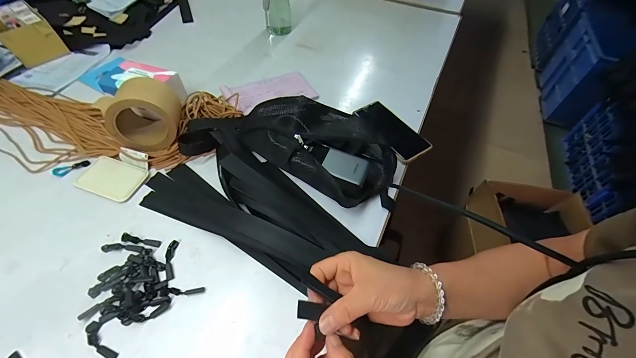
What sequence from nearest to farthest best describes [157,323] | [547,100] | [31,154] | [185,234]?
[157,323] → [185,234] → [31,154] → [547,100]

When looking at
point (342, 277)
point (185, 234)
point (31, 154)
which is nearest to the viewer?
point (342, 277)

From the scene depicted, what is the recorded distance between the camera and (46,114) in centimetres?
55.2

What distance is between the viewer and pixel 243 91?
0.626m

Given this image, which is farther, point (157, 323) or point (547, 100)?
point (547, 100)

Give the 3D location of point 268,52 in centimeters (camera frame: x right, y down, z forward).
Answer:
(-12.7, -32.3, 72.3)

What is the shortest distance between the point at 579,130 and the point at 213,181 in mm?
1961

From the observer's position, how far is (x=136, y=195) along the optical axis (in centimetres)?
46.5

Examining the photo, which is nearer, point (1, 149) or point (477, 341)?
point (477, 341)

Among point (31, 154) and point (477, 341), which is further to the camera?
point (31, 154)

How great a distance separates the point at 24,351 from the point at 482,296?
1.767ft

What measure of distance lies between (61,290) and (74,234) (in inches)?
3.30

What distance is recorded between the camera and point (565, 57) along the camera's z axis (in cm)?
171.6

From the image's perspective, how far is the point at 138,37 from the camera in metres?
0.730

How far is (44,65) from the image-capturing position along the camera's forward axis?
2.153 feet

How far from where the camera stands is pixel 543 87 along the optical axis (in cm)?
189.4

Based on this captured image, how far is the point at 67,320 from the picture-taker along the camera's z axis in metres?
0.352

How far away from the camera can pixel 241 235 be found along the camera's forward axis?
0.402 metres

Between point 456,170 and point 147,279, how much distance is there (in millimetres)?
1956

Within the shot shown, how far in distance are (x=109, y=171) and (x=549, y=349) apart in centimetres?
61.1

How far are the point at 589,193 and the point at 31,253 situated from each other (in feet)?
6.278

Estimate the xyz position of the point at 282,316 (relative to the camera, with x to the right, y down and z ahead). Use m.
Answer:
(-0.046, 0.180, 0.369)

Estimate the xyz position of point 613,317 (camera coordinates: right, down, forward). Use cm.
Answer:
(19.7, 9.2, 18.7)
